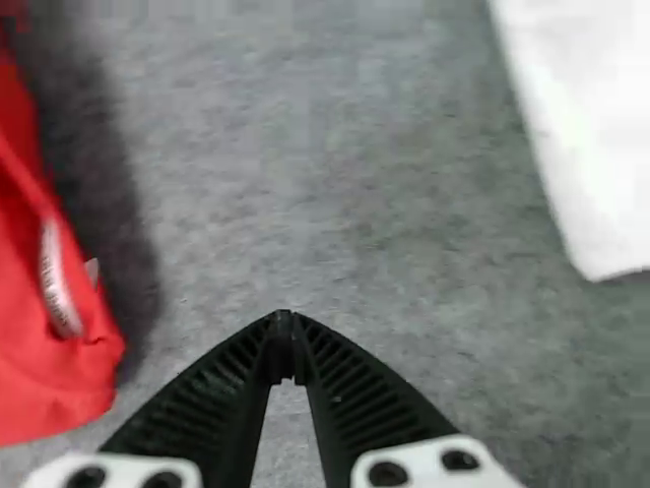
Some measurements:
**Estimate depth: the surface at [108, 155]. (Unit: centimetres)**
Approximately 17 centimetres.

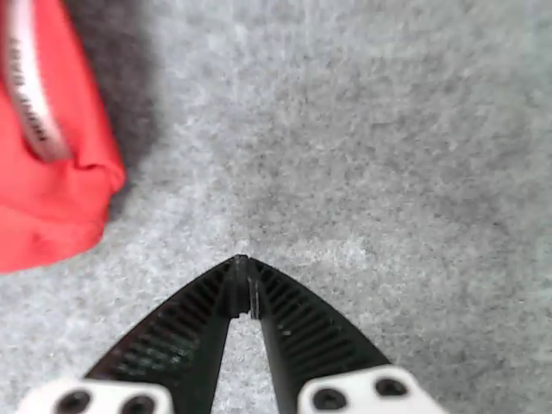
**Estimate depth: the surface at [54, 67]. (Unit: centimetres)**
Approximately 10 centimetres.

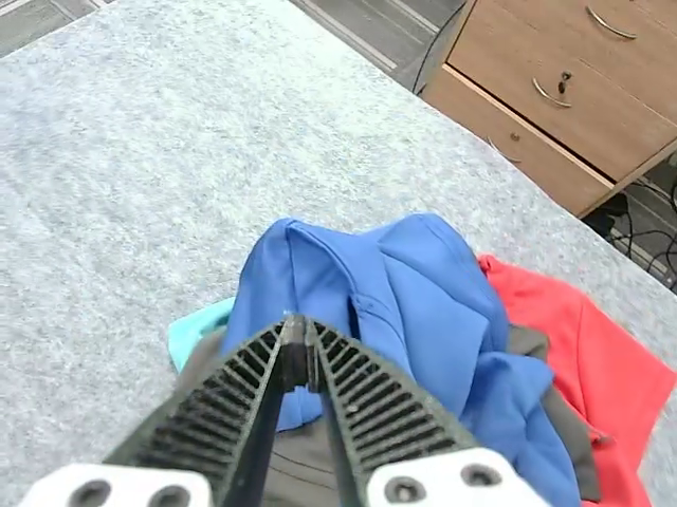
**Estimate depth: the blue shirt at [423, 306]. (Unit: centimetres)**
Approximately 26 centimetres.

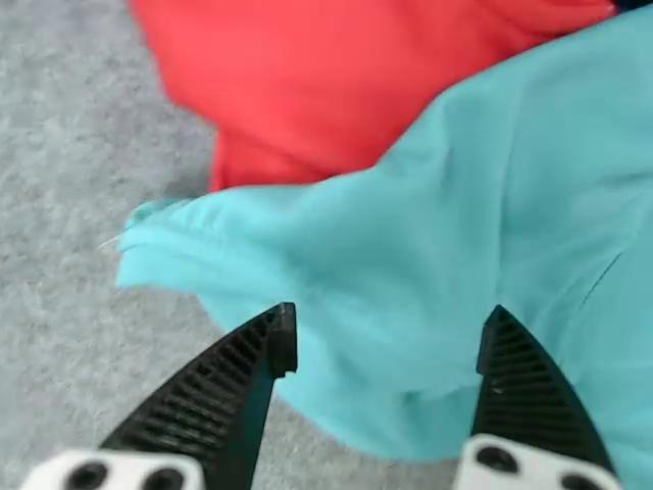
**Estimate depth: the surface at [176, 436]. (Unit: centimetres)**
Approximately 8 centimetres.

